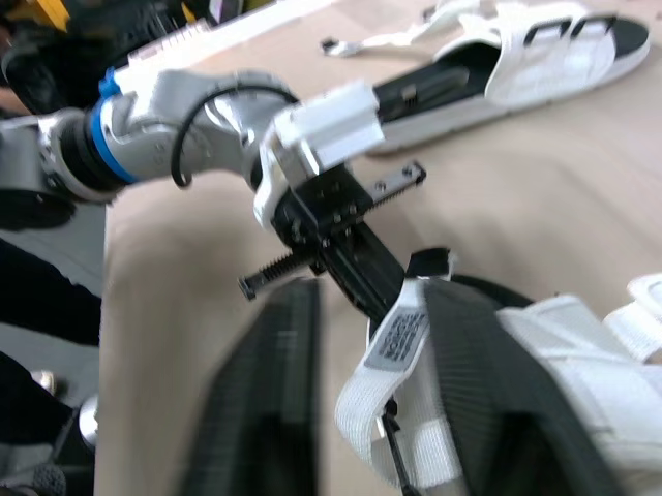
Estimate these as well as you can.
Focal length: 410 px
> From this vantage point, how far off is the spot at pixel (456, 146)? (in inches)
Maybe 12.9 inches.
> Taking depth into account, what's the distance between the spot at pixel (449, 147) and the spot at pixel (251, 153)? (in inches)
Roughly 6.8 inches.
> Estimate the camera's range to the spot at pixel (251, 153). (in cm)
That's 23.2 centimetres.
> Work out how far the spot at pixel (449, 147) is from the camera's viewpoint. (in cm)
Looks like 32.8 centimetres.
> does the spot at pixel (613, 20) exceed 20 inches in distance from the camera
no
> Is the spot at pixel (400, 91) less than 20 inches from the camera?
yes
